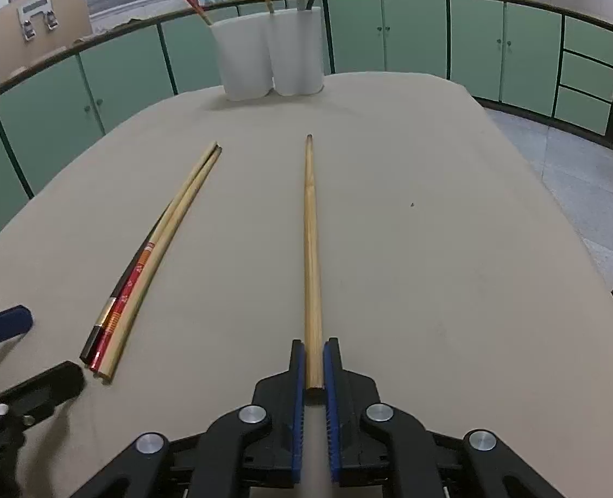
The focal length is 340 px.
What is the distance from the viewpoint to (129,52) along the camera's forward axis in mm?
1206

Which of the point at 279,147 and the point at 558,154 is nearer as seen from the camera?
the point at 279,147

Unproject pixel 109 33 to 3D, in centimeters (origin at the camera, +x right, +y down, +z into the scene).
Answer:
(-89.5, -98.8, 108.2)

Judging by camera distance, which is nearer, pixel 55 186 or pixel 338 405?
pixel 338 405

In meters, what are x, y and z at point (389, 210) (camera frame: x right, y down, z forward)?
(0.050, -0.024, 0.199)

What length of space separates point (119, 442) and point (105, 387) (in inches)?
1.22

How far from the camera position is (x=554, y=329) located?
0.388ft

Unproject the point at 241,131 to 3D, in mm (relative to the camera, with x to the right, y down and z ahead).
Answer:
(-71, -128, 342)

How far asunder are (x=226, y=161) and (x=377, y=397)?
0.814ft

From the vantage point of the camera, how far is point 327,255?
17.5 cm

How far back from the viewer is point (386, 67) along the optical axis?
2.103 m

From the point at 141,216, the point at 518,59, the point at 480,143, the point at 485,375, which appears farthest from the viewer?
the point at 518,59

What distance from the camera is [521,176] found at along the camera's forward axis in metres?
0.217

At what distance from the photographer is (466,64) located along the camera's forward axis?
172.5cm

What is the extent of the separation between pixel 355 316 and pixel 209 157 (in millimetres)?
213

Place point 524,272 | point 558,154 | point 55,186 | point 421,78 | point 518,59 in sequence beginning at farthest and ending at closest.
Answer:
point 518,59 → point 558,154 → point 421,78 → point 55,186 → point 524,272

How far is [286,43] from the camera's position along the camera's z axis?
37.2 cm

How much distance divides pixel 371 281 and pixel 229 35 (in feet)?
1.273

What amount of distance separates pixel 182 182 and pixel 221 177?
0.037 meters

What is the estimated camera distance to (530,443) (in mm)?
85

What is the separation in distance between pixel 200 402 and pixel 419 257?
125 mm

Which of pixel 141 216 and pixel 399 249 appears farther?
pixel 141 216

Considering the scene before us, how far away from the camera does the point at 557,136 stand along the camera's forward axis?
1461 mm
